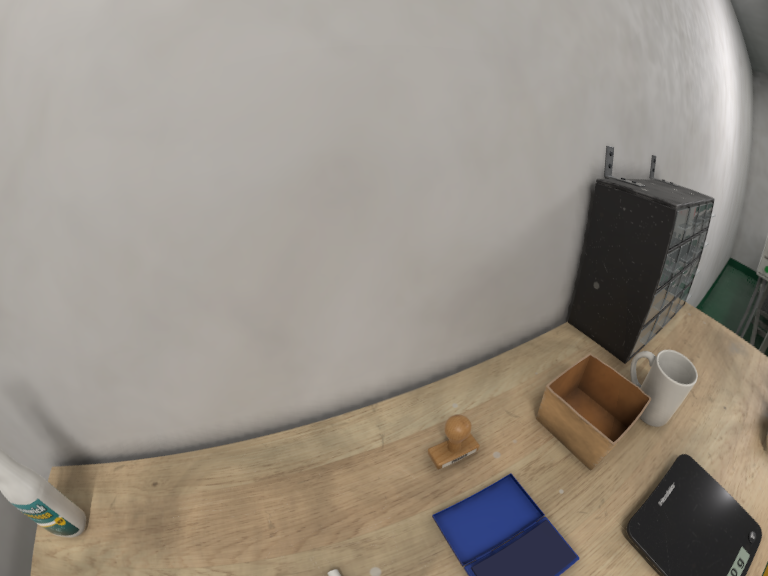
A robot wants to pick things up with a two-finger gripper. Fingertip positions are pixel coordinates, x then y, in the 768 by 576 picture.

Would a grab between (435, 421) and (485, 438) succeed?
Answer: Yes

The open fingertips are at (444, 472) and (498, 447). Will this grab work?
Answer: No

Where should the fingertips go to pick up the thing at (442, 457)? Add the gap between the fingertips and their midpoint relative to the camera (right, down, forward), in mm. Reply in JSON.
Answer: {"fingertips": [[448, 413], [466, 461]], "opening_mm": 73, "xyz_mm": [86, 174, 330]}

